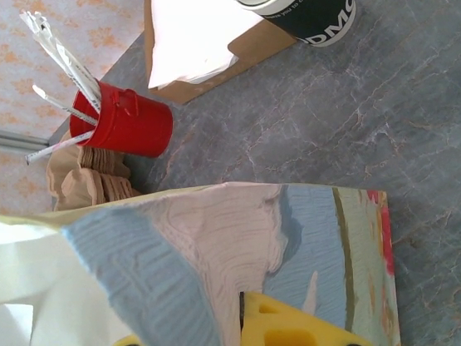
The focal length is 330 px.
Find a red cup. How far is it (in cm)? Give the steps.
Position in the image: (135, 123)
Edge pixels: (116, 149), (127, 89)
Size in the image = sqrt((127 - 116)^2 + (149 - 89)^2) = 61 px
Physical size ≈ 8.6 cm
Depth = focal length * physical size / size in the image = 330 * 8.6 / 61 = 46.5 cm
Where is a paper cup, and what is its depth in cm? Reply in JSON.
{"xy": [316, 15], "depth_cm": 28.8}
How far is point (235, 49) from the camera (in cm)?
36.8
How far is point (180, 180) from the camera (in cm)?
47.7
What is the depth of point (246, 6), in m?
0.272
